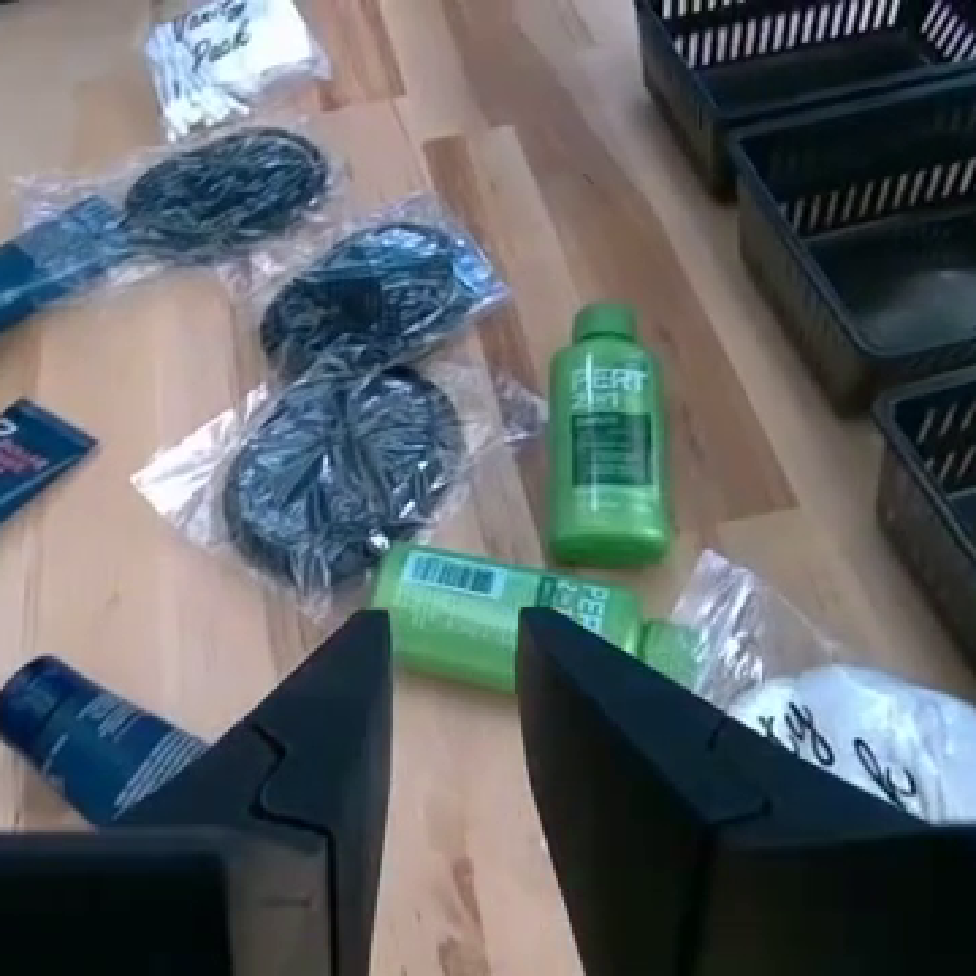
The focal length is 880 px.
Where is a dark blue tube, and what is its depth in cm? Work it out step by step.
Position in the image: (44, 267)
Endpoints: (7, 241), (44, 308)
Size in pixels = sqrt((44 - 7)^2 + (308 - 241)^2) = 77 px
Real size ≈ 3.4 cm
Distance from the camera = focal length * real size / size in pixels = 880 * 3.4 / 77 = 38.9 cm
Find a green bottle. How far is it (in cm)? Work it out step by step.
Position in the image: (611, 527)
Endpoints: (551, 435), (662, 435)
Size in pixels = 662 - 551 = 111 px
Real size ≈ 3.6 cm
Distance from the camera = focal length * real size / size in pixels = 880 * 3.6 / 111 = 28.5 cm
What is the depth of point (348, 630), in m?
0.098
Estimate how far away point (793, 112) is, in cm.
32.2
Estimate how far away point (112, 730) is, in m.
0.256
